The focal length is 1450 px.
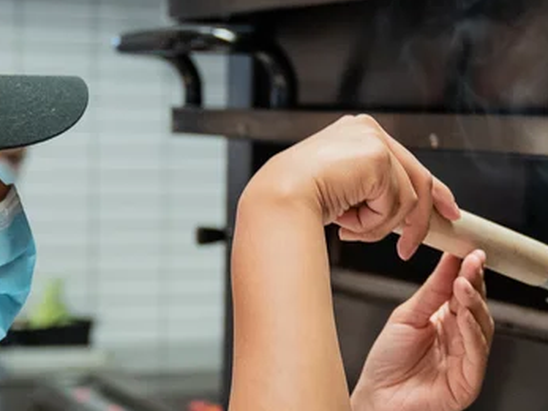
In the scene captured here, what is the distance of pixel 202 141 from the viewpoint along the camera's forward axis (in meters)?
5.15

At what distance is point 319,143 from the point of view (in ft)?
3.30

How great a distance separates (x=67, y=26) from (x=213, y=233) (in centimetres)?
336

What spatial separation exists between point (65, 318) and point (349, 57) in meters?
2.97

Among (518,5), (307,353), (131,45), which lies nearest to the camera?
(307,353)

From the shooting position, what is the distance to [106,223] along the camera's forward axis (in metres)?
5.02

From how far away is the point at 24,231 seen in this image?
4.02 feet

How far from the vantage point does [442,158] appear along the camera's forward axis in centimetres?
154

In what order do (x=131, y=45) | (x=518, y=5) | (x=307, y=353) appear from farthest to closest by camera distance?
(x=131, y=45)
(x=518, y=5)
(x=307, y=353)

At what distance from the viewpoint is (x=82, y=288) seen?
16.5 ft

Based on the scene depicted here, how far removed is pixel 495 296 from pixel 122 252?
12.2 feet

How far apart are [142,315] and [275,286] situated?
13.7 ft

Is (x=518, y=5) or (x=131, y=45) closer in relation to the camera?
(x=518, y=5)

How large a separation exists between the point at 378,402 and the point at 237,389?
364mm

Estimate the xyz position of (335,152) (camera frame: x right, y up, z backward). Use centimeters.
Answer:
(4, 4, -99)

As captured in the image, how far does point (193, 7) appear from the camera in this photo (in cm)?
169

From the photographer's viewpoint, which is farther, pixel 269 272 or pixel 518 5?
pixel 518 5

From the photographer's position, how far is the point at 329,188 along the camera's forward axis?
38.6 inches

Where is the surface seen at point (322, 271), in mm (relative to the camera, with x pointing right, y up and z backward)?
(33, -44, -972)

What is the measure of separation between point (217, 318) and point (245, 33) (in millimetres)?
3822

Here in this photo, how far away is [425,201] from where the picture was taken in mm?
1025

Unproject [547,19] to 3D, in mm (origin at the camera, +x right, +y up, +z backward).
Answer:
(241, 164, -1262)

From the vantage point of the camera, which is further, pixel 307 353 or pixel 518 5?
pixel 518 5
